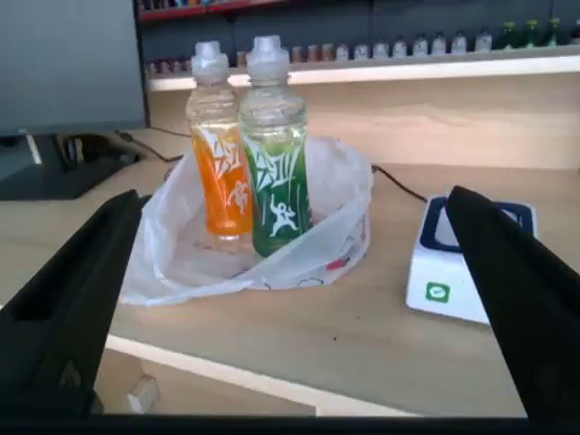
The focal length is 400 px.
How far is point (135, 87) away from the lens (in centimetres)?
67.5

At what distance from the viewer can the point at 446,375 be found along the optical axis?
31.1 centimetres

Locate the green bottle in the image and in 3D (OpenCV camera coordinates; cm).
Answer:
(278, 181), at (-1.2, -3.4, 38.4)

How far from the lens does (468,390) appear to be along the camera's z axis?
0.299 metres

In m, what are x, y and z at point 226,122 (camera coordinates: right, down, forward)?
(-0.069, -0.103, 0.426)

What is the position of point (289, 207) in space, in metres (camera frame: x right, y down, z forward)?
(-0.001, -0.010, 0.399)

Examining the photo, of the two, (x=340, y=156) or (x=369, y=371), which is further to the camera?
(x=340, y=156)

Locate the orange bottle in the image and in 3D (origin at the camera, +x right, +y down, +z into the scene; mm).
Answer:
(221, 169), at (-79, -54, 449)

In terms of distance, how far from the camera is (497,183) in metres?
0.617

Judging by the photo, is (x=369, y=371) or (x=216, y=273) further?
(x=216, y=273)

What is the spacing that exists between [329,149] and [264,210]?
0.716 feet

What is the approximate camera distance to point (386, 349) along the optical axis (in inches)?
13.26

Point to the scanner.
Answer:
(463, 272)

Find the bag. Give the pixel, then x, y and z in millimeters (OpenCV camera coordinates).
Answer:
(313, 261), at (23, 44, 393)

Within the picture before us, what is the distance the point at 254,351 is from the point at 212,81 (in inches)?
10.87

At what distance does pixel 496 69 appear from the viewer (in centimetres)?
53.0

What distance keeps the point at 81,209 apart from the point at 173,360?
0.416 m

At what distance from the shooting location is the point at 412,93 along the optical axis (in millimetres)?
671

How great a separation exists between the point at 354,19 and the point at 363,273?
1948 mm

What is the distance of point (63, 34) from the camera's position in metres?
0.675

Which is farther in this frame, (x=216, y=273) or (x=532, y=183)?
(x=532, y=183)
